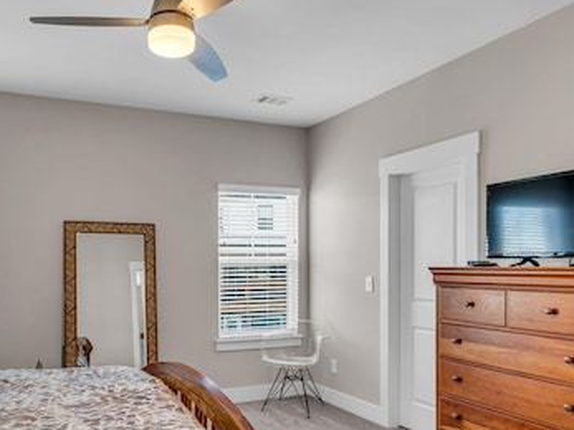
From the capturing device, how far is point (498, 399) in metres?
2.87

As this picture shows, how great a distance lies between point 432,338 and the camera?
4256 mm

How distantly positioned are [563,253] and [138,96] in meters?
3.23

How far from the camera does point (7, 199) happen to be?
3998 mm

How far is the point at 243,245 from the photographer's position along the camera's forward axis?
5.15m

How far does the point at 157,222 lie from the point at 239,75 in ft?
4.98

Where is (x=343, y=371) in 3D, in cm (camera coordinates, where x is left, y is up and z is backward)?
(-51, -146, -488)

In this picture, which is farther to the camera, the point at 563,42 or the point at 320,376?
the point at 320,376

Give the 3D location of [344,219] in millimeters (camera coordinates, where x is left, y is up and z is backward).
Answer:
(-511, -53, -5001)

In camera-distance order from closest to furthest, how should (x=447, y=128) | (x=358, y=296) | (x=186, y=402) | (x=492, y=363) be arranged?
(x=186, y=402) → (x=492, y=363) → (x=447, y=128) → (x=358, y=296)

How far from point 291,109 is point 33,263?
265 centimetres

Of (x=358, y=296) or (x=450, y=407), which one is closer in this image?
(x=450, y=407)

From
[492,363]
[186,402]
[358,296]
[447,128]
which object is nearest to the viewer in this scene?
[186,402]

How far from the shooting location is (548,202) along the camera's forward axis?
3.05 m

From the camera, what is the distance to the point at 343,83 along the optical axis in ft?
14.0

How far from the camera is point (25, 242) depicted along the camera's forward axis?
4039 mm

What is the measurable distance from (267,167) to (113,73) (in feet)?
6.38

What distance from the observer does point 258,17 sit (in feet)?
10.2

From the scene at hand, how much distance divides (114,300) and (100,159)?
1.23m

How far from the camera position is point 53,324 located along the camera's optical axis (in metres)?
4.08

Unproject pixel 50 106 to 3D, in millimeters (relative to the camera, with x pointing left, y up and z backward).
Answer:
(1989, 912, -4255)

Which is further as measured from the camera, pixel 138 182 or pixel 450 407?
pixel 138 182

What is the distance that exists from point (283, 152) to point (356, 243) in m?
1.26
